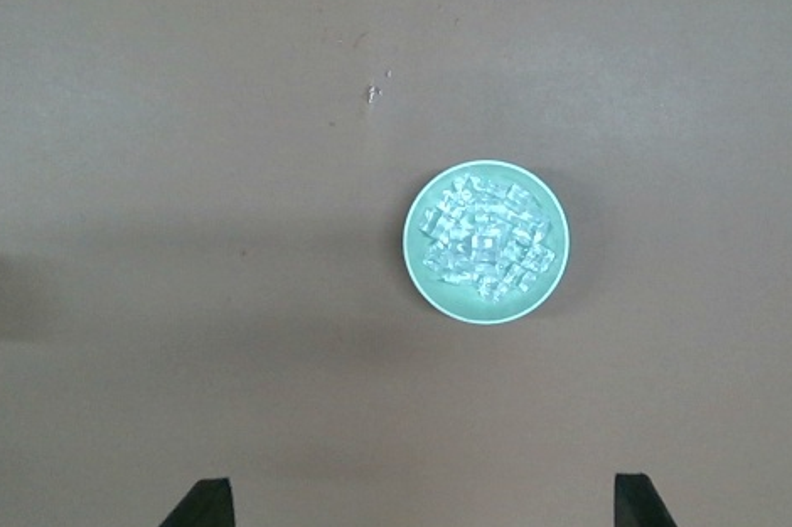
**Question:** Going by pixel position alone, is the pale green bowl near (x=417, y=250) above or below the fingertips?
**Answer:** above

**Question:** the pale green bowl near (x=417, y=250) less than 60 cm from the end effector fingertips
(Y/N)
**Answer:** Y

